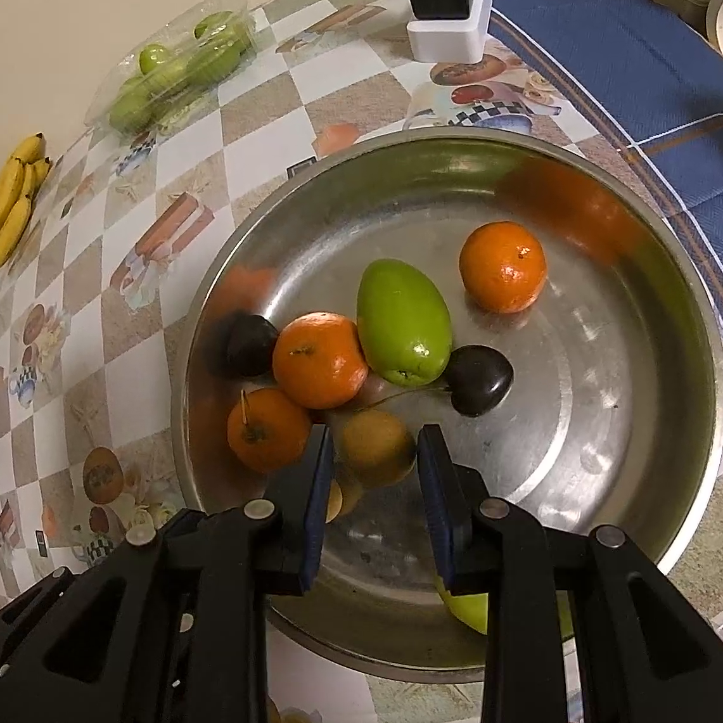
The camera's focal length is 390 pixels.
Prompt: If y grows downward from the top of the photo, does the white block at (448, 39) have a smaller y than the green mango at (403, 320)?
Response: yes

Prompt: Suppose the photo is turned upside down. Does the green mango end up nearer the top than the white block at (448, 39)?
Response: yes

